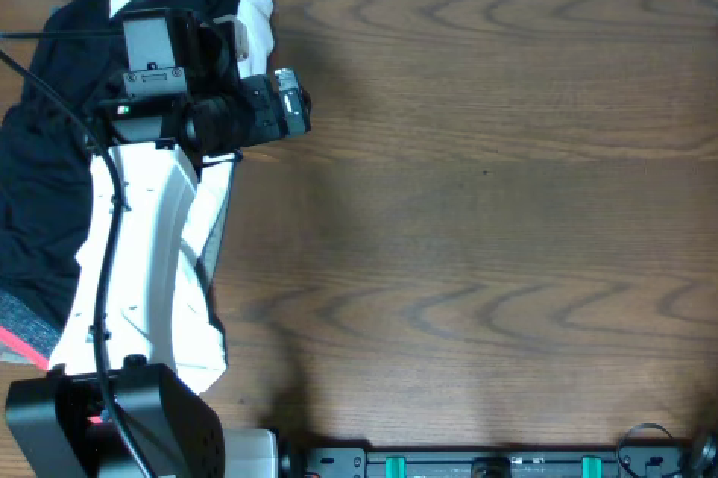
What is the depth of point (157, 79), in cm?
57.9
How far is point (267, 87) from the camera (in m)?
0.69
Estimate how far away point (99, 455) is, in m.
0.44
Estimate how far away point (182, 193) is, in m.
0.53
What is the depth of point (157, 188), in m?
0.49
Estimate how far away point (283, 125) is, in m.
0.72
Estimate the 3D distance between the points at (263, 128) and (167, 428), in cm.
35.8
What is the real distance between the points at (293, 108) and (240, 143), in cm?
6.5
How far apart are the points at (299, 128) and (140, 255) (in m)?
0.28
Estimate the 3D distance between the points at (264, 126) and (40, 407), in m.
0.36
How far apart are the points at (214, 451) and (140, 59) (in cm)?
32.1
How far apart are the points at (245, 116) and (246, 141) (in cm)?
3.3
